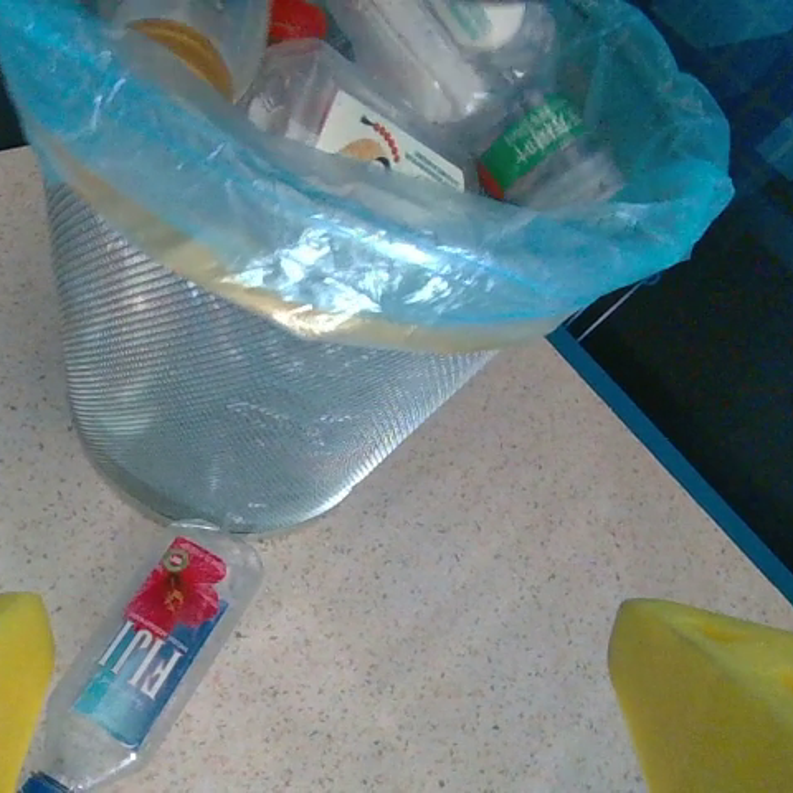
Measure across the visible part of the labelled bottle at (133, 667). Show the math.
Physical span ≈ 5.6 cm
Opposite edges: (92, 639), (185, 702)
Span in pixels = √((185 - 92)² + (702 - 639)²) = 112 px
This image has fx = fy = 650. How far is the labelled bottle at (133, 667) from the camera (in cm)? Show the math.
Distance from the camera = focal length · physical span / span in pixels = 650 · 5.6 / 112 = 32.5 cm
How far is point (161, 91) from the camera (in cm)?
15.5
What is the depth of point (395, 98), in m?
0.239
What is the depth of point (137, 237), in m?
0.167
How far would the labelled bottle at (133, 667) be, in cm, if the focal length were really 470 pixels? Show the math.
Distance from the camera = focal length · physical span / span in pixels = 470 · 5.6 / 112 = 23.5 cm
